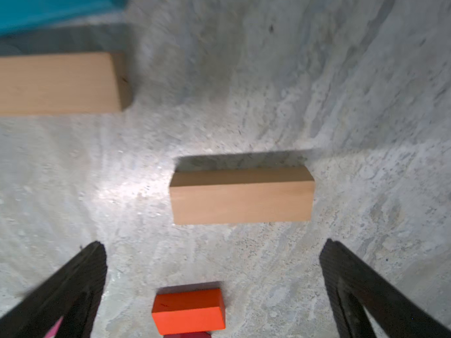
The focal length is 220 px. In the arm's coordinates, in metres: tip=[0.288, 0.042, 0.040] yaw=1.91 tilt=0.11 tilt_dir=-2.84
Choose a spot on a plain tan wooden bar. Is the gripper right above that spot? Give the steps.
Plain tan wooden bar: pixel (58, 84)
Where the gripper would land: (212, 221)
Gap right in the image: about -0.069 m
Gap up in the image: about 0.070 m
Image right, in the arm's axes = (cos(yaw), sin(yaw)) = (cos(1.91), sin(1.91)) = (-0.333, 0.943)
Image up, in the arm's axes = (-sin(yaw), cos(yaw)) = (-0.943, -0.333)
Move = gap right * image right + gap up * image up = -0.069 * (-0.333, 0.943) + 0.070 * (-0.943, -0.333) = (-0.043, -0.088) m
Goal = tip + move = (0.288, 0.042) + (-0.043, -0.088) = (0.245, -0.046) m
Distance to move = sqrt((-0.043)^2 + (-0.088)^2) = 0.098 m
Lined up (within 0.02 m)? 0.098 >= 0.02, so no
